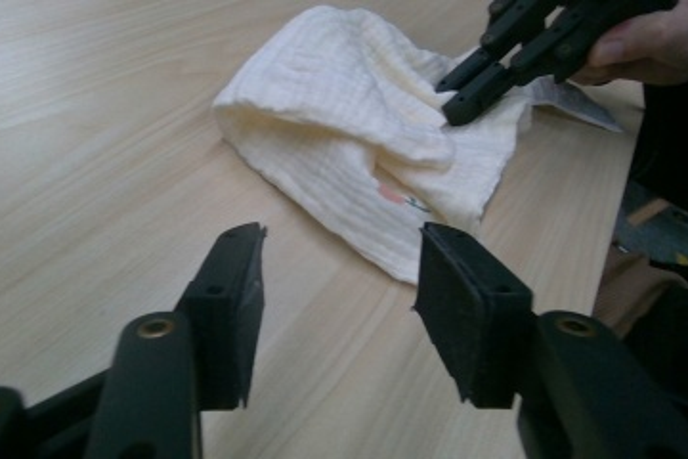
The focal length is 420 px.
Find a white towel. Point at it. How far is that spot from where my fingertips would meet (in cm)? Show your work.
Where the fingertips would meet: at (337, 257), depth ≈ 11.4 cm
White towel: at (327, 115), depth ≈ 19.1 cm
Ahead = object depth - fingertip depth = 19.1 - 11.4 = 7.7 cm
Right of the fingertips ≈ 0.2 cm
Down from the fingertips ≈ -6.0 cm
Distance = sqrt(ahead^2 + right^2 + down^2) = sqrt(7.7^2 + 0.2^2 + (-6.0)^2) = 9.8 cm
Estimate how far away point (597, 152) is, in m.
0.292
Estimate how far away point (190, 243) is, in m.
0.177
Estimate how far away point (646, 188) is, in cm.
128.5
